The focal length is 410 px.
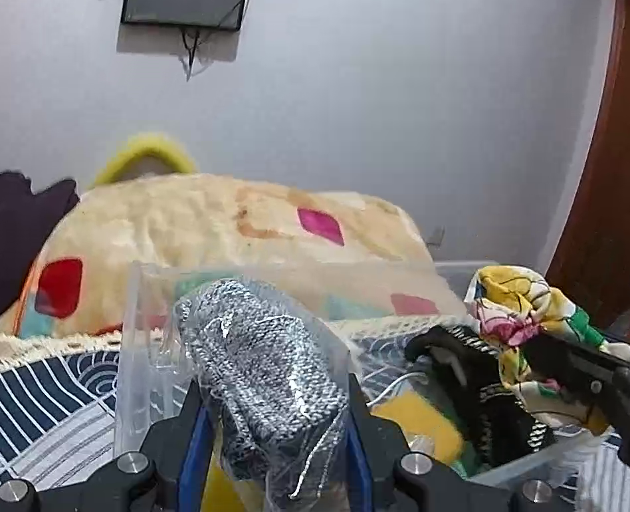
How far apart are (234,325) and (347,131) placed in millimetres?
1515

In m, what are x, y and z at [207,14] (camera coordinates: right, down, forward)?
(-0.324, -0.786, 1.122)

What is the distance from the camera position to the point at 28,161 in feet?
3.904

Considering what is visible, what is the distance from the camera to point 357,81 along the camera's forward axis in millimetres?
1449

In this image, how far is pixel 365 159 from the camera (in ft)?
5.286

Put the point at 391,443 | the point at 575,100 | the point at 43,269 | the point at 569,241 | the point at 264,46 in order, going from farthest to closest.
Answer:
the point at 569,241 → the point at 575,100 → the point at 264,46 → the point at 43,269 → the point at 391,443

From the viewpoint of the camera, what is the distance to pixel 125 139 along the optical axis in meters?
1.287

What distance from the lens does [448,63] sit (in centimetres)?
151.4

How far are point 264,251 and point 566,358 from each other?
0.503m

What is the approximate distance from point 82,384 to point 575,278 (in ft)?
7.734

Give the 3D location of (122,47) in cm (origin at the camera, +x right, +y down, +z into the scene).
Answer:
(-62.5, -71.8, 114.2)

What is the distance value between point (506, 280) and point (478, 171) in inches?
71.77

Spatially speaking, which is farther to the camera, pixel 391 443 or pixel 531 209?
pixel 531 209

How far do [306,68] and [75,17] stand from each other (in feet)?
2.765

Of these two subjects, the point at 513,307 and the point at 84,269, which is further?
the point at 84,269

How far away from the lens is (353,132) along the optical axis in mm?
1542

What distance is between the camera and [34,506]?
0.055 meters

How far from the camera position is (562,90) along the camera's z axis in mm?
1744

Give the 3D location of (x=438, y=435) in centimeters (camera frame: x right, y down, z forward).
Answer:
(5.4, 7.5, 15.7)

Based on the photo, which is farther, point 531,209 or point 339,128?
point 531,209

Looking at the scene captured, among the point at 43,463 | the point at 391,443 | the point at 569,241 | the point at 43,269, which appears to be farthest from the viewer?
the point at 569,241

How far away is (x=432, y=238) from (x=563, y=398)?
181.5cm

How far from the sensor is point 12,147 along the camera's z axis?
114.3 cm
